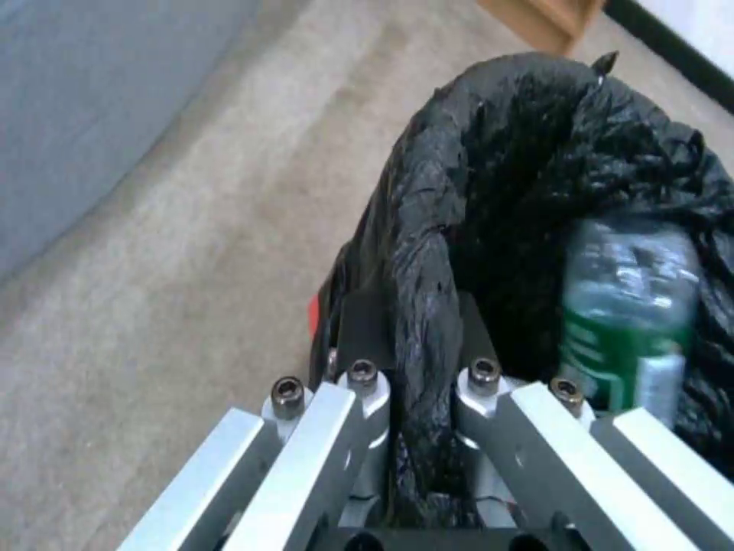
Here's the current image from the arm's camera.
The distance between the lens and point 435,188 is 4.9 inches.
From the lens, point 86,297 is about 13.6 inches away.
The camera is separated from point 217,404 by 13.6 inches.
